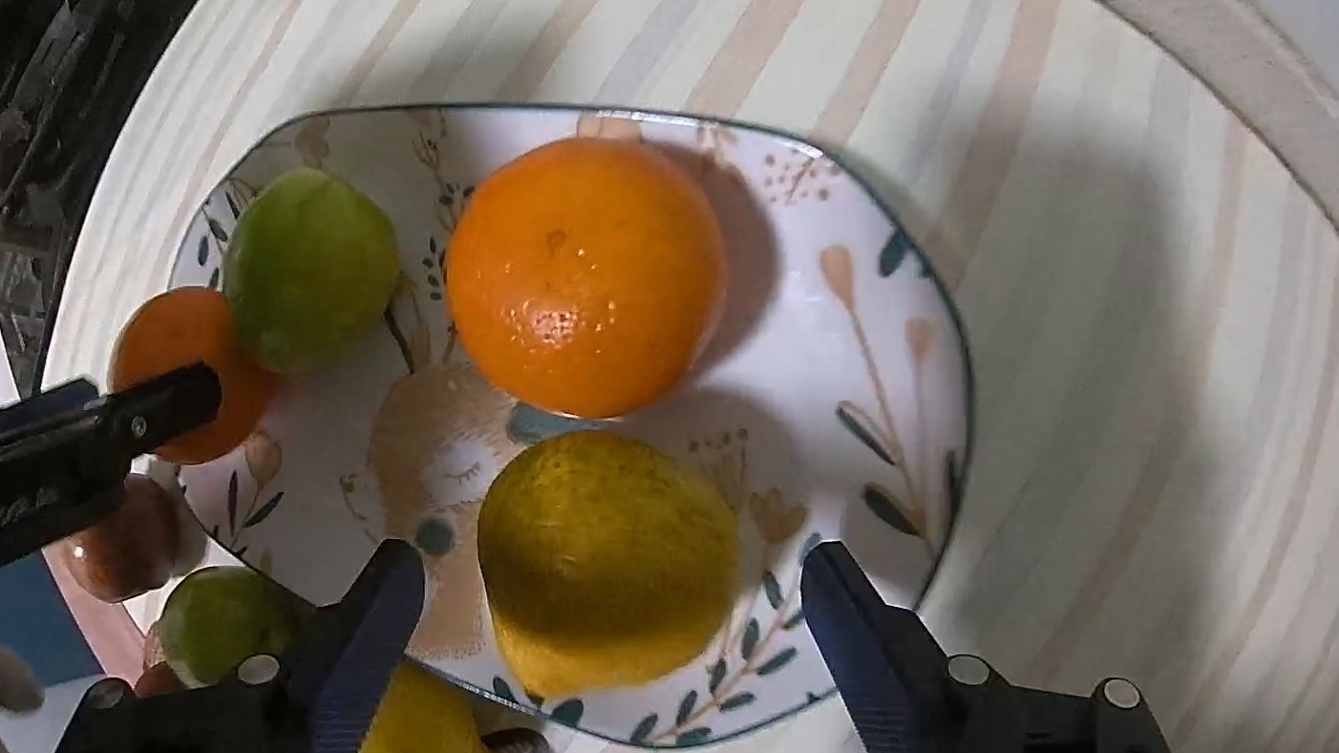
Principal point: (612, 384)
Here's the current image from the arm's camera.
Tell me the x, y and z of the green lime as seen from the camera, in inches, with x right, y up, z forward.
[-3.1, 1.3, 5.5]
